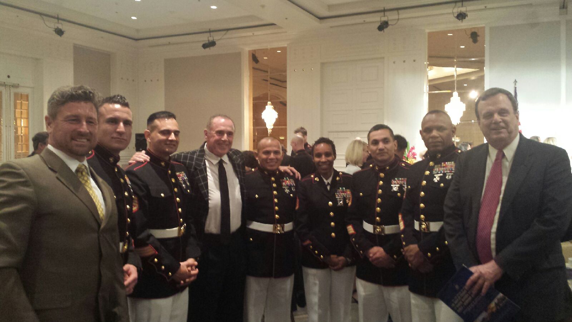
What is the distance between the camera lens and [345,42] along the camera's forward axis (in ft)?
31.4

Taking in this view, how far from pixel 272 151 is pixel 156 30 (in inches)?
346

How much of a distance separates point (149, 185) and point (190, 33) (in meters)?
8.94

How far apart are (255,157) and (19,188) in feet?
9.00

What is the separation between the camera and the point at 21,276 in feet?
4.57

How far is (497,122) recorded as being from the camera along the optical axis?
81.7 inches

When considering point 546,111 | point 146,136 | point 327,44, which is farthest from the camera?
point 327,44

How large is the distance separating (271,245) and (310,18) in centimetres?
679

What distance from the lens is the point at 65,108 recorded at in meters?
1.57

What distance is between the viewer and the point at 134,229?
2189 millimetres

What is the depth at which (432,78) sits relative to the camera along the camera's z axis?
32.3 feet

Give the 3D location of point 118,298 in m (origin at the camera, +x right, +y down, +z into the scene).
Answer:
(-0.65, 0.53, 1.66)

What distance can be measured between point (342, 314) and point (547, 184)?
1.66 m

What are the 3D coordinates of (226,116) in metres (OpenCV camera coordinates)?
(-0.43, -0.32, 3.10)

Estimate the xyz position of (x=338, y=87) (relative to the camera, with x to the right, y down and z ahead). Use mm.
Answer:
(1204, -1677, 9766)

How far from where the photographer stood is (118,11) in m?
9.19

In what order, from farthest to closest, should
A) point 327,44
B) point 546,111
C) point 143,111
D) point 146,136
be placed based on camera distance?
point 143,111 > point 327,44 > point 546,111 > point 146,136

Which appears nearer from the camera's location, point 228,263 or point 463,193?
point 463,193

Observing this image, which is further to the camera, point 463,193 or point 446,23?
point 446,23

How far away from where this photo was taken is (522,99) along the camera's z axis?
8.34 metres

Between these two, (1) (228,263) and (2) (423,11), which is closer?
(1) (228,263)

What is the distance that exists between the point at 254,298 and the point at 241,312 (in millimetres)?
159

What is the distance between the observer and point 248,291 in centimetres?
304
